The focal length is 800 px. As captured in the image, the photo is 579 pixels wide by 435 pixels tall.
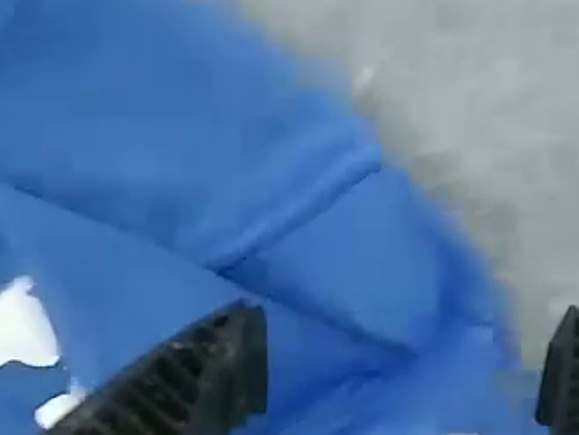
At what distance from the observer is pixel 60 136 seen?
0.19 m

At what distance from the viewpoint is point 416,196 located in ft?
0.62

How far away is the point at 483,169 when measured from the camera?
190 millimetres

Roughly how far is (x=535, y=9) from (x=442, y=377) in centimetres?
8.7

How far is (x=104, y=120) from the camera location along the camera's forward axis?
0.19m

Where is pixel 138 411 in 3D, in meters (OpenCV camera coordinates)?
(-0.019, 0.025, 0.104)

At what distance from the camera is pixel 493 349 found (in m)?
0.19

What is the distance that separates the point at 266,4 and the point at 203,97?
0.086ft

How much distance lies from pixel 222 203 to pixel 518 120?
0.07m

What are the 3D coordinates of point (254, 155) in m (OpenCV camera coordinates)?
(-0.008, -0.015, 0.191)

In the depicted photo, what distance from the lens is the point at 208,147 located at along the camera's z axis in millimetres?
191

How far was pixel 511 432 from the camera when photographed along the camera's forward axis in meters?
0.19

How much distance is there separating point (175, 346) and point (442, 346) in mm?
92

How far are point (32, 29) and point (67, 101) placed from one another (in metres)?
0.02

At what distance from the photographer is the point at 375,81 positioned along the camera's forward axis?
186 millimetres

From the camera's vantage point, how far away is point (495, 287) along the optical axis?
0.20 m

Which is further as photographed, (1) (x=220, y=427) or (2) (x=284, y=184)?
(2) (x=284, y=184)

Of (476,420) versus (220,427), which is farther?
(476,420)

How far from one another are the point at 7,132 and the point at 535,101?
12.5cm

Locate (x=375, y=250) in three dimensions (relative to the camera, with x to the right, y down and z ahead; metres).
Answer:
(0.021, 0.008, 0.191)
